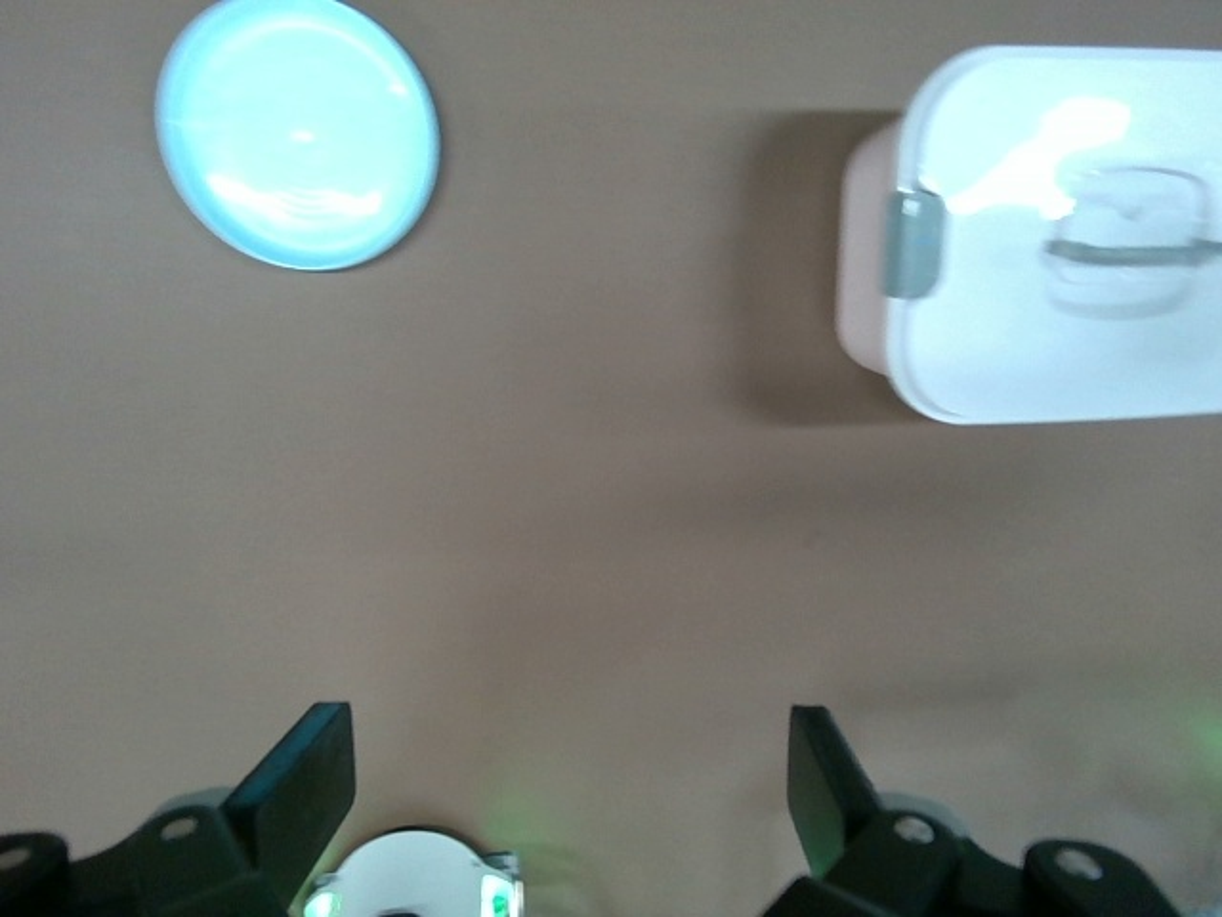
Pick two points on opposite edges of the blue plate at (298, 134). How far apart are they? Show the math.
Real span ≈ 19.1 cm
Opposite edges: (159, 135), (438, 135)
Span in pixels = 438 − 159 = 279 px
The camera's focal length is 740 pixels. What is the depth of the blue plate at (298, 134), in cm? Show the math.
Depth = focal length × real span / span in pixels = 740 × 19.1 / 279 = 50.7 cm
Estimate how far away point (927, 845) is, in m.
0.101
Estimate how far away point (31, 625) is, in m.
0.598
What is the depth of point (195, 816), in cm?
10.7
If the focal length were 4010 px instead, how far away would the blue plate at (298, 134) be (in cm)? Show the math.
Depth = focal length × real span / span in pixels = 4010 × 19.1 / 279 = 274.5 cm
